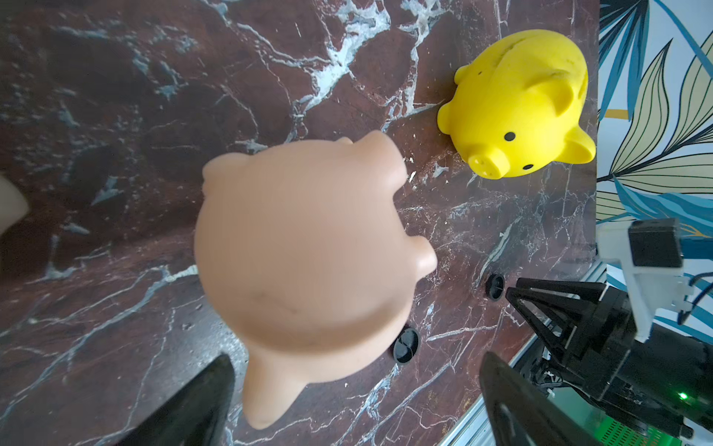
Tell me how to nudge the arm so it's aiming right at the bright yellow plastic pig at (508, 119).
right: 11.8 cm / up: 6.7 cm

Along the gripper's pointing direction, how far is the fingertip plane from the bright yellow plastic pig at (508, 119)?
around 14.1 cm

